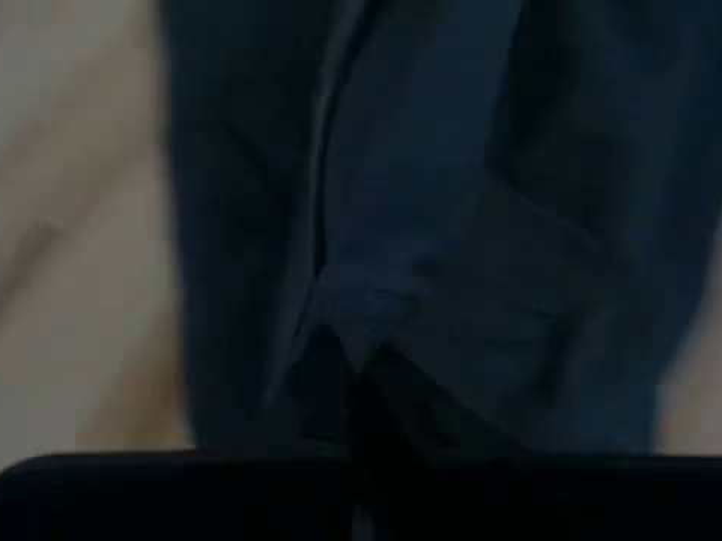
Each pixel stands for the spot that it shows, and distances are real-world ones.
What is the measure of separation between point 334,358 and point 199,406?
0.342 feet

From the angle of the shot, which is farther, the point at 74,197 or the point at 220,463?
the point at 74,197

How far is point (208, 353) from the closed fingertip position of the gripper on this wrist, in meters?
0.087

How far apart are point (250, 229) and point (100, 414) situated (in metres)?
0.085

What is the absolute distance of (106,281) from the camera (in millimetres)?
169

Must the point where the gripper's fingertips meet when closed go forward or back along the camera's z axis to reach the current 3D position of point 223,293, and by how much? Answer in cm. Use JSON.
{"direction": "forward", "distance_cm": 6.7}

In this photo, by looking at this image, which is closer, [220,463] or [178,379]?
[220,463]

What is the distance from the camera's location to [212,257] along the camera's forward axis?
0.179 metres

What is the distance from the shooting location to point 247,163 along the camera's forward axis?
18.2cm

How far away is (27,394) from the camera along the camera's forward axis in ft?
0.518

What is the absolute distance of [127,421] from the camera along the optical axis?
16.7 cm

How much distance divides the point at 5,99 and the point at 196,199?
0.076 m

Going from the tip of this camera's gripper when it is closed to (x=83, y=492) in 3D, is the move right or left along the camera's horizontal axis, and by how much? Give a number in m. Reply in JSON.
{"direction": "left", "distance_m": 0.021}

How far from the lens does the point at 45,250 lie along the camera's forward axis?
164mm

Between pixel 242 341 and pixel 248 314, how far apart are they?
0.010 metres

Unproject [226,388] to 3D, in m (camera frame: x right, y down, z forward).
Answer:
(-0.049, 0.043, 0.174)

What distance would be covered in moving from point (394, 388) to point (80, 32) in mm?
183

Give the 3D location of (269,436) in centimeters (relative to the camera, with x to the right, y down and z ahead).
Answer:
(-1.2, 2.1, 6.1)

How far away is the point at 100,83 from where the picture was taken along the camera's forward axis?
175 millimetres

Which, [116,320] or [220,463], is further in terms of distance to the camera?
[116,320]

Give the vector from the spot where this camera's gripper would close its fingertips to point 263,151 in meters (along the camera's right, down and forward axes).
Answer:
(-0.038, -0.065, 0.072)

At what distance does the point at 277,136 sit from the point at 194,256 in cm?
5.5

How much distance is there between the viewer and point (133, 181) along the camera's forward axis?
0.176 metres

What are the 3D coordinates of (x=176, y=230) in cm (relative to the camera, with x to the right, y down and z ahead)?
(-7.0, -1.5, 17.9)

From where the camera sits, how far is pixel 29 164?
0.165 metres
